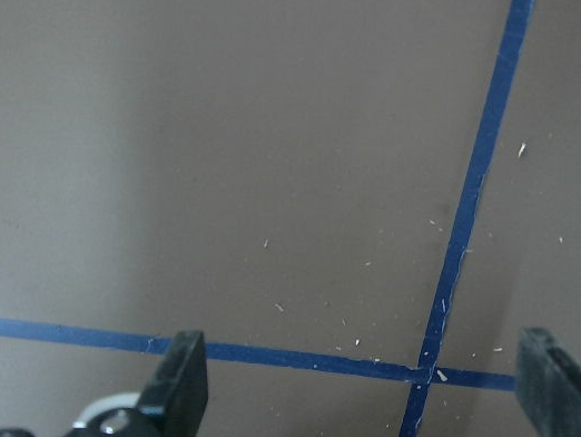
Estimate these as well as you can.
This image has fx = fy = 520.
What depth would a depth sensor at the camera report for the spot at (353, 244)?
(a) 47.1cm
(b) 25.0cm
Answer: b
is the camera less than 10cm away from the spot at (80, 108)
(a) No
(b) Yes
Answer: a
Depth estimate for the spot at (112, 319), please.
(a) 5.4cm
(b) 15.5cm
(c) 9.2cm
(d) 26.2cm
Answer: d
Checking: how far is the spot at (112, 319) from the spot at (0, 177)?
(a) 8.3cm
(b) 3.1cm
(c) 13.6cm
(d) 5.0cm
Answer: a
So is the spot at (206, 280) further from the camera than 20cm, would you say?
(a) Yes
(b) No
Answer: a
